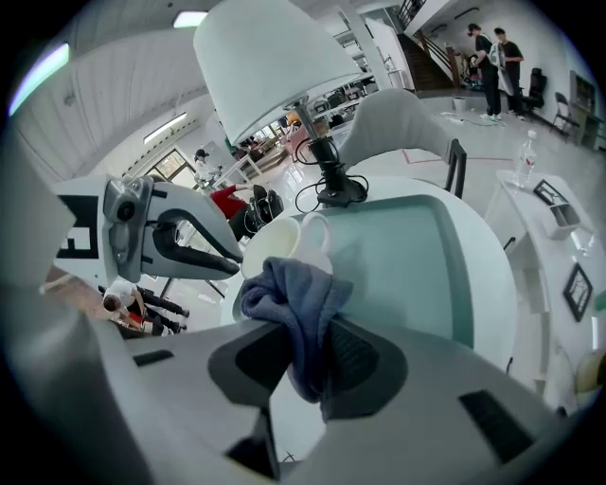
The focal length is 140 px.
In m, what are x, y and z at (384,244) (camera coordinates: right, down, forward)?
(0.108, 0.006, 0.183)

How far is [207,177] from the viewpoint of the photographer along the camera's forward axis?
2.535 meters

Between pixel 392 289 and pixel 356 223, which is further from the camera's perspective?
pixel 356 223

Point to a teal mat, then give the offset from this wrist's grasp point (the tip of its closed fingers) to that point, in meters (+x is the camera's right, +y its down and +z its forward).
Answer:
(417, 256), offset (0.143, -0.034, 0.044)

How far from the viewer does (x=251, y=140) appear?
3.712 m

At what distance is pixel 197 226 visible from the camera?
115 millimetres

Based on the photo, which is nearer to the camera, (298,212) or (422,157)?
(298,212)

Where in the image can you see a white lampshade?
[275,57]

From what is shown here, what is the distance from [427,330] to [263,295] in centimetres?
15.7

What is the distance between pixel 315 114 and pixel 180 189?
11.674ft

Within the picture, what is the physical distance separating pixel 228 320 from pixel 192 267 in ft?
0.602

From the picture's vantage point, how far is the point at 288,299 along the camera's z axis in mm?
95

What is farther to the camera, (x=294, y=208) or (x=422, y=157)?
(x=422, y=157)

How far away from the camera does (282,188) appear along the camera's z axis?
7.689 ft

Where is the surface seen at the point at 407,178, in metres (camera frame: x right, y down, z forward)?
(0.199, -0.123, 0.235)

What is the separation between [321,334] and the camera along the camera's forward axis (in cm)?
8.6

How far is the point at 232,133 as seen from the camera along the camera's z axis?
138 mm

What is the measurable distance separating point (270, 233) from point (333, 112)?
3.684 m

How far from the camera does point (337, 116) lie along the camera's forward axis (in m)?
2.481

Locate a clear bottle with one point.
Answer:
(526,156)
